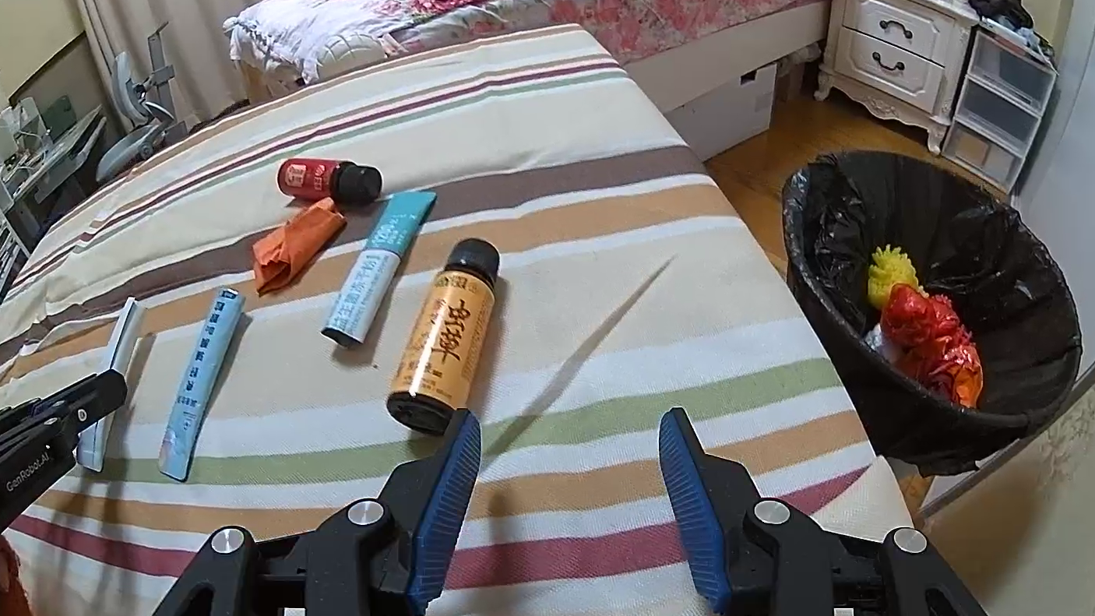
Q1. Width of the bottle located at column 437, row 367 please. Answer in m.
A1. Something like 0.023 metres.

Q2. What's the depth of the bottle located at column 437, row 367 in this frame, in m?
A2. It's roughly 0.138 metres from the lens.

